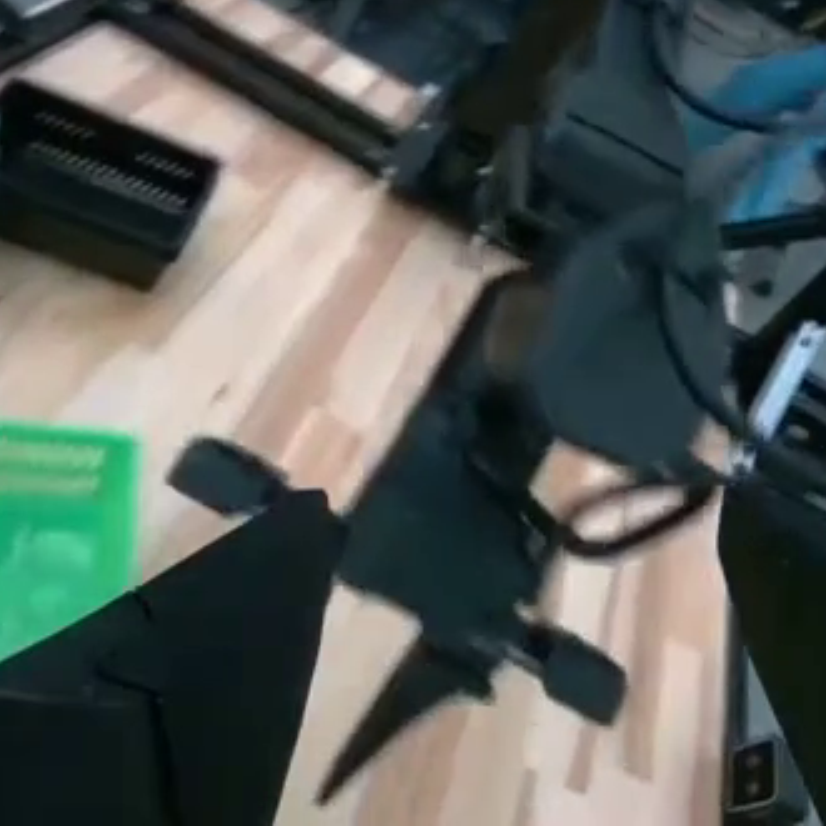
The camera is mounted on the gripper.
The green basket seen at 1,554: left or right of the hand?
left
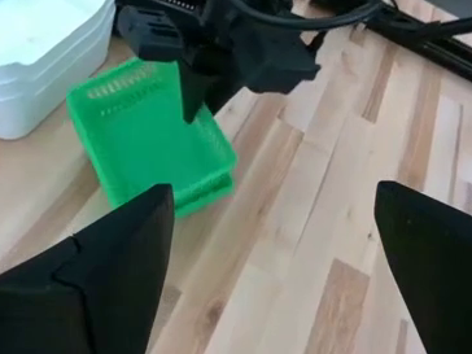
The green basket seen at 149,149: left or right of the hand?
left
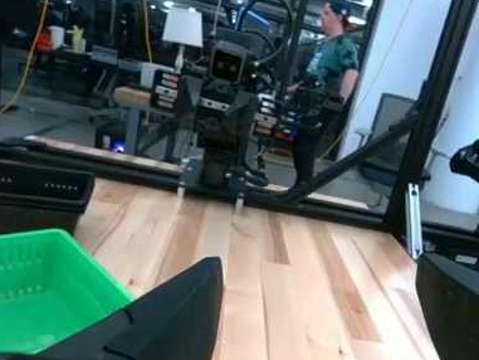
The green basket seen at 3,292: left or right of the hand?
left
